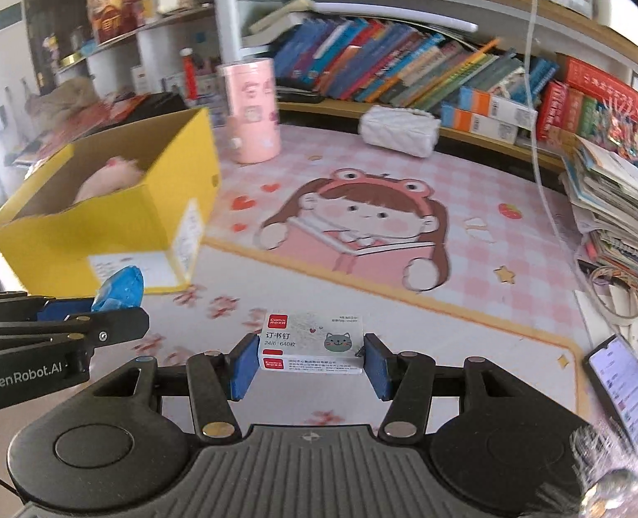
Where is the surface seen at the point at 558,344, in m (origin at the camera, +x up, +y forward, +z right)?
(-0.077, 0.214, 0.222)

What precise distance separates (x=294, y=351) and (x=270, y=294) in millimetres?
141

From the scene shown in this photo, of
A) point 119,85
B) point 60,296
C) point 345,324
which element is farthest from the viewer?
point 119,85

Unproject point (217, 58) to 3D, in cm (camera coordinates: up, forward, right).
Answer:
(59.9, 74.3, -29.3)

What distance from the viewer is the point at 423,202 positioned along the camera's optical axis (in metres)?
0.375

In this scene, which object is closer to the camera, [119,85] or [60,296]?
[60,296]

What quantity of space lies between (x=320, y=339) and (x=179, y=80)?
102.1cm

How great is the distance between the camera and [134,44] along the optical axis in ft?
2.929

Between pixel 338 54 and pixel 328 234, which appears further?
pixel 338 54

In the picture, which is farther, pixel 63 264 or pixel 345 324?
pixel 63 264

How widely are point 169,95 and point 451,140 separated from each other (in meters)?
0.718

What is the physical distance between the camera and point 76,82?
0.797 meters

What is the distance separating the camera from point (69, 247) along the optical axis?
21.0 cm

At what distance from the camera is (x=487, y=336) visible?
0.229 metres

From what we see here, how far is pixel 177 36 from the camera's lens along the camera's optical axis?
2.451 feet

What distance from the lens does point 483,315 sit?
0.245 meters

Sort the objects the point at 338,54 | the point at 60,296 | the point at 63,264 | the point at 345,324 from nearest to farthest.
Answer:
1. the point at 345,324
2. the point at 63,264
3. the point at 60,296
4. the point at 338,54

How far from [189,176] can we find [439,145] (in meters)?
0.432

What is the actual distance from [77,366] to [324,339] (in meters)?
0.112

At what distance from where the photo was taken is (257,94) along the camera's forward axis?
0.392 metres

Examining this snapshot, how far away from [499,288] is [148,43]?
1064 mm

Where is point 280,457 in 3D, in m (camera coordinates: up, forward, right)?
(-0.036, 0.047, -0.007)
